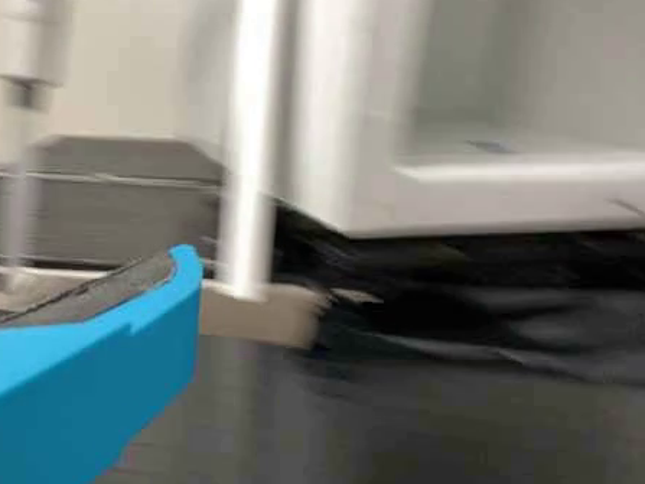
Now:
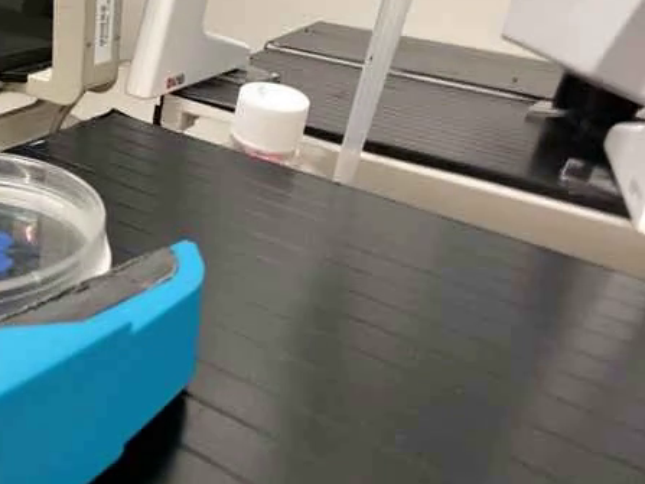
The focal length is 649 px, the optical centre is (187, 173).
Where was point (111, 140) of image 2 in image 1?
out of view
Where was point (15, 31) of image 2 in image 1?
out of view
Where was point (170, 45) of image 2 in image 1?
out of view
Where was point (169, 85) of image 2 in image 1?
out of view
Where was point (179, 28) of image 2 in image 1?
out of view
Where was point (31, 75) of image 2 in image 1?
out of view
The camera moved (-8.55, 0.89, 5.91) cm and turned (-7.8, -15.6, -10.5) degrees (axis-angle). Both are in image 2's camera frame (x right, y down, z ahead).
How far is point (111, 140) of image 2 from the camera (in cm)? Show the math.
In image 1: out of view, so can't triangulate
Estimated depth ~ 33.0 cm
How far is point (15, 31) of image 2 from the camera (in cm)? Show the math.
In image 1: out of view, so can't triangulate
Estimated depth ~ 40.6 cm
